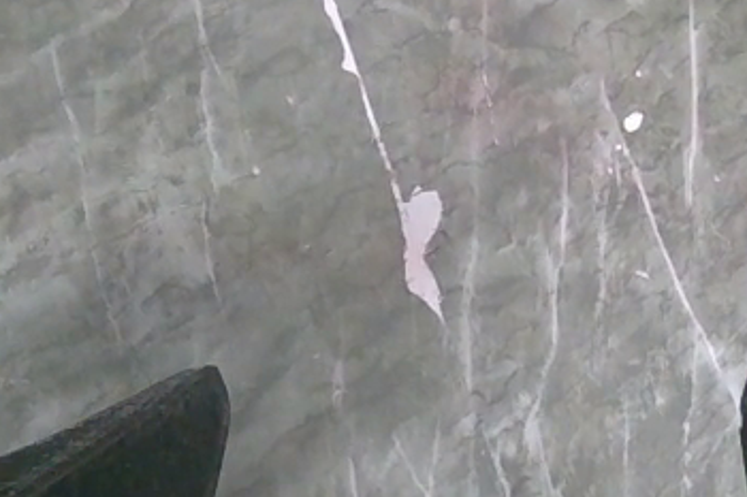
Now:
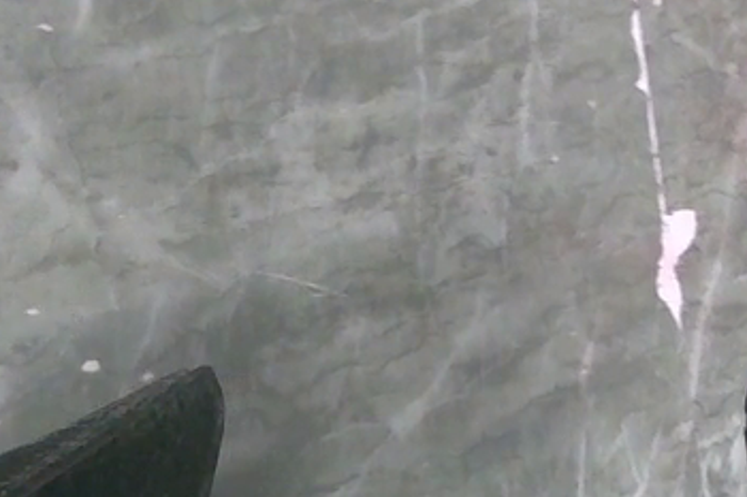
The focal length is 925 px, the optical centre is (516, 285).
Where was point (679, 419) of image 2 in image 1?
[459, 414]
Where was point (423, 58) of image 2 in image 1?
[67, 92]
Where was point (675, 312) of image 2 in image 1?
[433, 304]
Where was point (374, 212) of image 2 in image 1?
[42, 280]
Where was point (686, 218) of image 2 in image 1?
[428, 201]
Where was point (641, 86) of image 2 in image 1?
[347, 67]
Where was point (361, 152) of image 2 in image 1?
[11, 216]
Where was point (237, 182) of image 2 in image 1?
out of view
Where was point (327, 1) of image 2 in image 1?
out of view
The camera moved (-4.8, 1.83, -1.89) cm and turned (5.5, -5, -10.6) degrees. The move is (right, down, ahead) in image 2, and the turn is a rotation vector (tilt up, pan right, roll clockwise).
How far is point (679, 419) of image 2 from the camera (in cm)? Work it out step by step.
In image 1: (459, 414)
Lens distortion: small
Without the rotation = (459, 414) rotated by (-5.5, 5, 10.6) degrees = (508, 500)
Disparity in x = 508 - 679 = -171 px
Pixels from centre = 508 - 516 = -8 px
Depth = (focal length * move right - pixels from centre * move ahead) / disparity = (925 * (-4.8) - (-8) * (-1.89)) / (-171) = (-4440 - 15.12) / (-171) = -4455.12 / (-171) = 26.1 cm
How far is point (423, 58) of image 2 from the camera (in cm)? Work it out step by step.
In image 1: (67, 92)
Lens distortion: small
Without the rotation = (67, 92) rotated by (-5.5, 5, 10.6) degrees = (202, 120)
Disparity in x = 202 - 423 = -221 px
Pixels from centre = 202 - 516 = -314 px
Depth = (focal length * move right - pixels from centre * move ahead) / disparity = (925 * (-4.8) - (-314) * (-1.89)) / (-221) = (-4440 - 593.46) / (-221) = -5033.46 / (-221) = 22.8 cm
